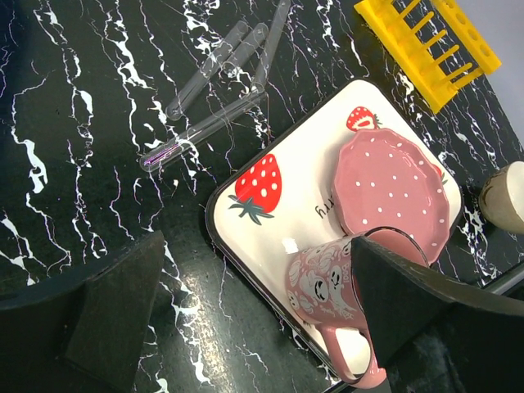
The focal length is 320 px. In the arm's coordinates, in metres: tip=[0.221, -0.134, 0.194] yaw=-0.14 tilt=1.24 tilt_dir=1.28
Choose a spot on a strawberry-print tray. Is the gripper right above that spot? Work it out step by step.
Strawberry-print tray: pixel (272, 212)
Spot straight below the gripper: (185, 277)
Offset right in the image ≈ 0.092 m
Offset up in the image ≈ 0.078 m
Image right, in the arm's axes = (cos(yaw), sin(yaw)) = (cos(-0.14), sin(-0.14)) = (0.990, -0.140)
Image up, in the arm's axes = (-sin(yaw), cos(yaw)) = (0.140, 0.990)
Move = offset right × image right + offset up × image up = 0.092 × (0.990, -0.140) + 0.078 × (0.140, 0.990) = (0.102, 0.064) m
Target = tip + move = (0.221, -0.134) + (0.102, 0.064) = (0.323, -0.070) m
Length of the move = √(0.102² + 0.064²) = 0.120 m
Lined up (within 0.02 m)? 0.120 ≥ 0.02, so no
